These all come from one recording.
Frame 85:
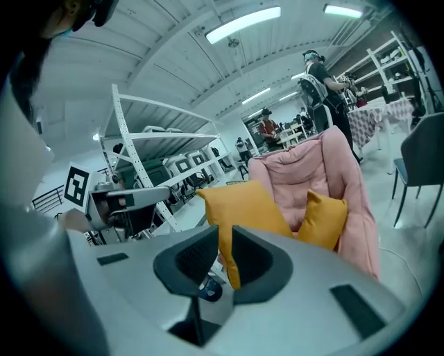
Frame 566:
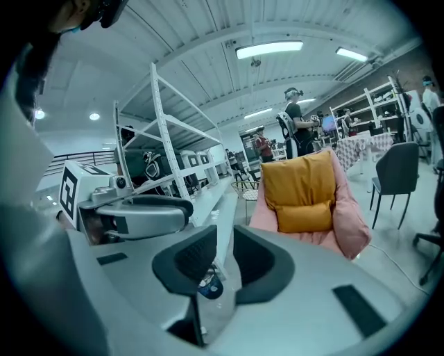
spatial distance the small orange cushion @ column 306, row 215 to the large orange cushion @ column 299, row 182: 211 mm
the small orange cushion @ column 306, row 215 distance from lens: 505 mm
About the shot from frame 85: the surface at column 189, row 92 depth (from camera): 2215 mm
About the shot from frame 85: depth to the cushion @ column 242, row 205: 433 mm
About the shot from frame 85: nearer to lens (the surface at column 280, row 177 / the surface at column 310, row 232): the surface at column 310, row 232
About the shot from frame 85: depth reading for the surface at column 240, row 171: 2410 mm
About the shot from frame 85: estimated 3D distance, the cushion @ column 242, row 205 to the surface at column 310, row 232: 274 mm
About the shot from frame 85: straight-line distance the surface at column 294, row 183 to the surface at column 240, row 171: 1836 mm
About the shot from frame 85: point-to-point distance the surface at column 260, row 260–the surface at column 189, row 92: 3220 mm
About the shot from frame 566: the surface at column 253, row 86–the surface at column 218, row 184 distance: 2764 mm
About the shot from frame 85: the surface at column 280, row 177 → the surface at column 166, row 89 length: 2705 mm
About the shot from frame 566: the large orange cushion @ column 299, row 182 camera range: 591 mm
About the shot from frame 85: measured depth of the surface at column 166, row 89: 1698 mm
